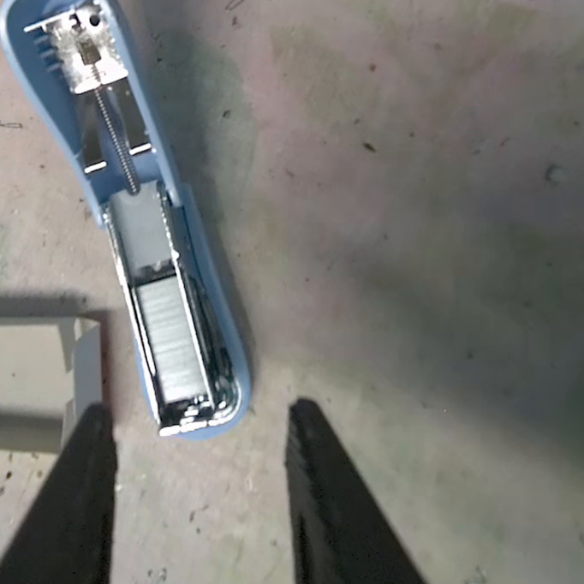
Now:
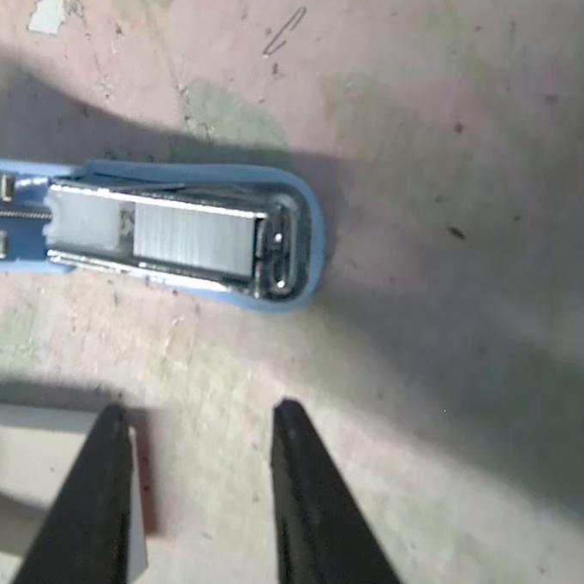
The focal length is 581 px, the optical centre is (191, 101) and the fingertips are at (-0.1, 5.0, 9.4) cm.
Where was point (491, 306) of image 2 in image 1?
[392, 202]
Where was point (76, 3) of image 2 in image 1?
out of view
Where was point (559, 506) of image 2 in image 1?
[437, 353]
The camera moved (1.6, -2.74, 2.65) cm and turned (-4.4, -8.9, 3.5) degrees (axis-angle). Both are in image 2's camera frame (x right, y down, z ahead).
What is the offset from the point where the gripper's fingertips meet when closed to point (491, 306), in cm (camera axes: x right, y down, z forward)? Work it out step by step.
Same point in image 1: (392, 202)
Lens distortion: small
Without the rotation = (392, 202) rotated by (4.4, 8.9, -3.5) degrees = (502, 146)
Parallax in y = 146 − 306 = -160 px
Pixels from centre = 146 − 101 = 45 px
Depth = (focal length × move down − pixels from centre × move ahead) / parallax = (581 × (-2.74) − 45 × 2.65) / (-160) = (-1591.94 − 119.25) / (-160) = -1711.19 / (-160) = 10.7 cm
Right of the camera ≈ 5.5 cm
Down from the camera ≈ 3.5 cm
From the fingertips = (right, down, depth) − fingertips = (5.5, 3.5, 10.7) − (-0.1, 5.0, 9.4) = (5.6, -1.5, 1.3) cm
Is that point where the fingertips would close? no
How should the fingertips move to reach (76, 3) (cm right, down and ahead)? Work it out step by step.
Same point in image 1: out of view, so can't triangulate
Estimated depth ≈ 14.7 cm
Right of the camera ≈ -2.9 cm
Down from the camera ≈ -2.3 cm
From the fingertips = (right, down, depth) − fingertips = (-2.9, -2.3, 14.7) − (-0.1, 5.0, 9.4) = (-2.8, -7.3, 5.3) cm
Is that point where the fingertips would close? no
